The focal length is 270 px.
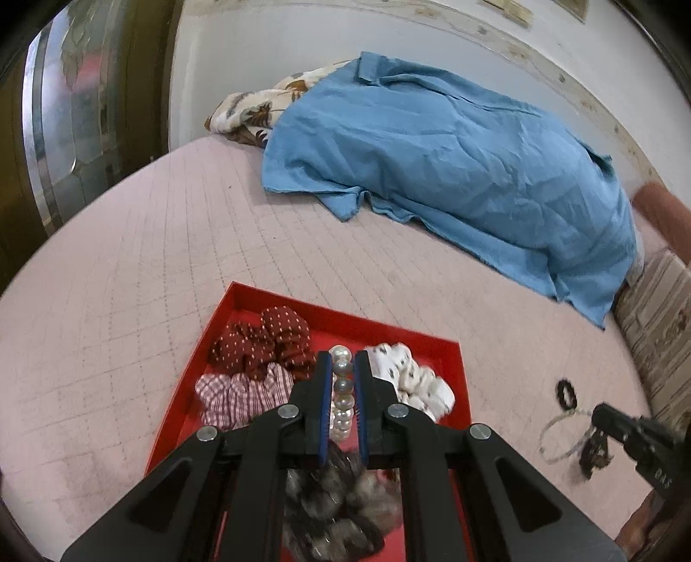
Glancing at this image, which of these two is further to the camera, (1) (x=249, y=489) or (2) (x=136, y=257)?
(2) (x=136, y=257)

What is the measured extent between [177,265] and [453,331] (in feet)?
1.177

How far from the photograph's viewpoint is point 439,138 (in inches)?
17.99

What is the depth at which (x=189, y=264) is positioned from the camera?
0.286 meters

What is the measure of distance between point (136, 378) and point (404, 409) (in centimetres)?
22.8

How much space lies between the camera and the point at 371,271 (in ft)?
1.192

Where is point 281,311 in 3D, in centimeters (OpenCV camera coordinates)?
(-5.4, 1.9, 22.7)

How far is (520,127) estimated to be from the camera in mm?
457

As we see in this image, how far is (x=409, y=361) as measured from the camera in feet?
0.764

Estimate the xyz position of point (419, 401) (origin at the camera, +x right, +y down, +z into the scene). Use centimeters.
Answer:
(6.3, 9.2, 20.0)

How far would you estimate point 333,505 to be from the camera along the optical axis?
11.5 cm

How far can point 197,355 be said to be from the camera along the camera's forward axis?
180 mm

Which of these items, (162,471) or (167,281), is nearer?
(162,471)

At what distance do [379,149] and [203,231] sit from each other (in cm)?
33.5

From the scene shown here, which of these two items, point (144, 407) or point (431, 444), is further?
point (144, 407)

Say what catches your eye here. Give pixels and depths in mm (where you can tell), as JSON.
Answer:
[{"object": "red dotted scrunchie", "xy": [264, 342], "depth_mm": 207}, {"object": "pearl bracelet", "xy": [343, 389]}]

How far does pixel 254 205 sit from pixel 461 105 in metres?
0.572

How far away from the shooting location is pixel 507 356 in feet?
1.029
